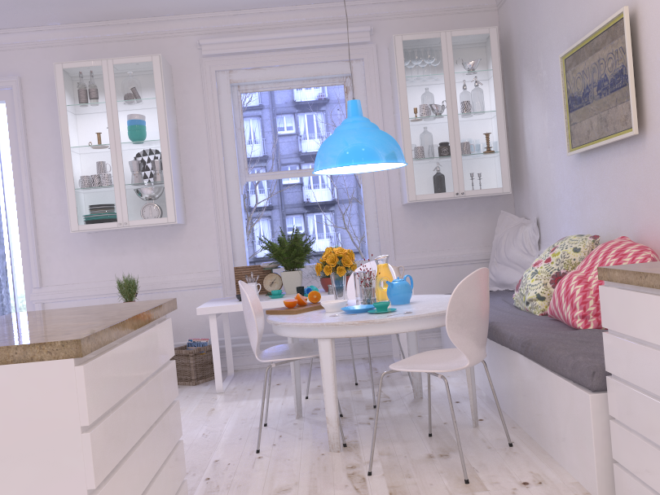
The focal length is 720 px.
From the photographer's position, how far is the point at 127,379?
212cm

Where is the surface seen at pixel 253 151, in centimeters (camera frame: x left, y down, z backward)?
(65, -82, -615)

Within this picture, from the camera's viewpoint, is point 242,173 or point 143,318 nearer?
point 143,318

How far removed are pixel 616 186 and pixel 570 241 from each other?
39 cm

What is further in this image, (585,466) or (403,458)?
(403,458)

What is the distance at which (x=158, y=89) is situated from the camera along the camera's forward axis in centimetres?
559

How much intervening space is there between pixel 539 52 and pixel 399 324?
2.67 meters

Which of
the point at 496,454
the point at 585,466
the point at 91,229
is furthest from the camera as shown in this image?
the point at 91,229

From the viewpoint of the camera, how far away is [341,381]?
16.7 ft

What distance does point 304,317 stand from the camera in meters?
3.72

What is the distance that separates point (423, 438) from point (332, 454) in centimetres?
46

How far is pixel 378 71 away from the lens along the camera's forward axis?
6010 millimetres

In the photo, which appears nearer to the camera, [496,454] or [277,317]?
[496,454]

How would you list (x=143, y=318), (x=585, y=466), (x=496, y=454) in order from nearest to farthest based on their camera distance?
(x=143, y=318)
(x=585, y=466)
(x=496, y=454)

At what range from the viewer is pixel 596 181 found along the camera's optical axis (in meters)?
4.24

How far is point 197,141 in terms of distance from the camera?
6.00 meters

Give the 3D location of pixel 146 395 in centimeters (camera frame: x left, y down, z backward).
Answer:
(59, 47, -231)

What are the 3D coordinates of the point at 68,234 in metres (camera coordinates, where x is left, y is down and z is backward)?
(2.15, -0.10, -6.00)

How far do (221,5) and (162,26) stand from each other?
1.84 ft

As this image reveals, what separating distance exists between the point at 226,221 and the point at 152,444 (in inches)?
149

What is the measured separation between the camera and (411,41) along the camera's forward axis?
5.62 m

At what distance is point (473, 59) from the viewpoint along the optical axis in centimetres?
562

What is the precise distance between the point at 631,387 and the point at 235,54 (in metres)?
4.56
